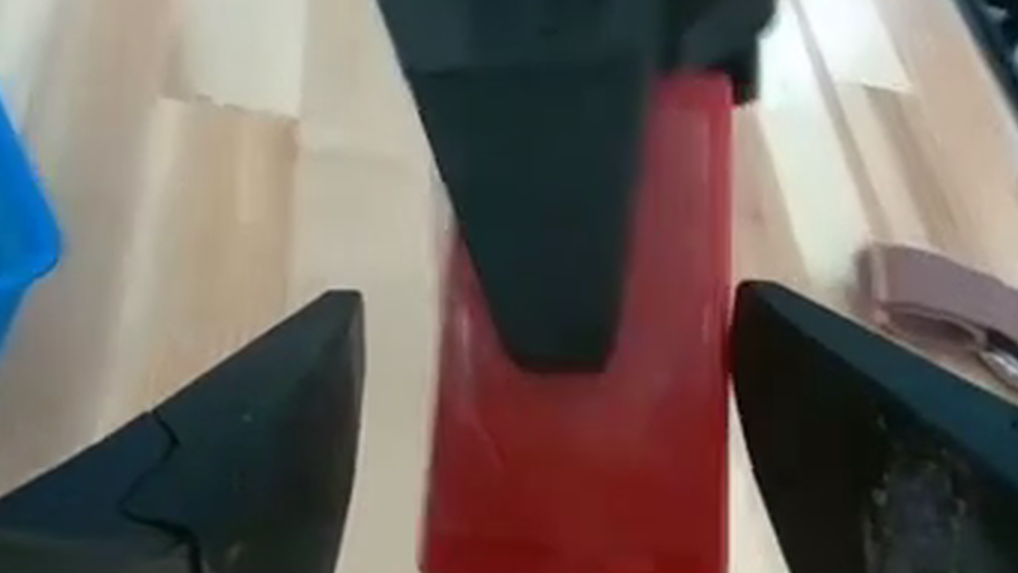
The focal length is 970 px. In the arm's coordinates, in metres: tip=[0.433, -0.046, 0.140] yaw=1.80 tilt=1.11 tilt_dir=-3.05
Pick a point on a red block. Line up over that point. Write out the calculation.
Red block: at (577, 458)
Going straight down, the gripper lands at: (558, 324)
Gap right in the picture ~ 0.005 m
Gap up in the picture ~ -0.011 m
Picture right, in the arm's axes = (cos(yaw), sin(yaw)) = (cos(1.80), sin(1.80)) = (-0.227, 0.974)
Picture up, in the arm's axes = (-sin(yaw), cos(yaw)) = (-0.974, -0.227)
Move = gap right * picture right + gap up * picture up = 0.005 * (-0.227, 0.974) + (-0.011) * (-0.974, -0.227) = (0.010, 0.007) m
Goal = tip + move = (0.433, -0.046) + (0.010, 0.007) = (0.443, -0.039) m
Distance to move = sqrt(0.010**2 + 0.007**2) = 0.012 m
Already lined up (within 0.02 m)? 0.012 < 0.02, so yes
